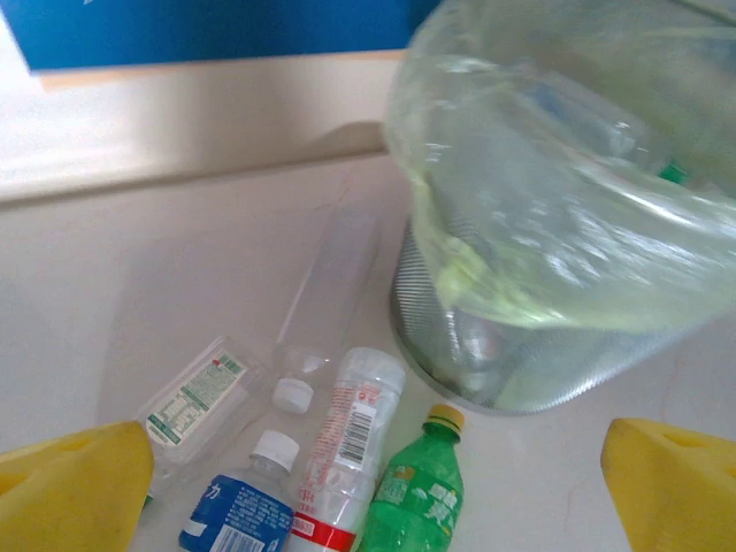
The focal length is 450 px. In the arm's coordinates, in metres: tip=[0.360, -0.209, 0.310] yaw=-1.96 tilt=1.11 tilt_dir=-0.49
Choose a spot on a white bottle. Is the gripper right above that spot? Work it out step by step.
White bottle: pixel (340, 472)
Spot straight below the gripper: below the image
Error right in the image: about 0.021 m
Error up in the image: about 0.054 m
Image right, in the arm's axes = (cos(yaw), sin(yaw)) = (cos(-1.96), sin(-1.96)) = (-0.379, -0.925)
Image up, in the arm's axes = (-sin(yaw), cos(yaw)) = (0.925, -0.379)
Move = error right * image right + error up * image up = 0.021 * (-0.379, -0.925) + 0.054 * (0.925, -0.379) = (0.042, -0.040) m
Goal = tip + move = (0.360, -0.209) + (0.042, -0.040) = (0.402, -0.249) m
Distance to move = sqrt(0.042^2 + (-0.040)^2) = 0.058 m
Lined up (within 0.02 m)? 0.058 >= 0.02, so no
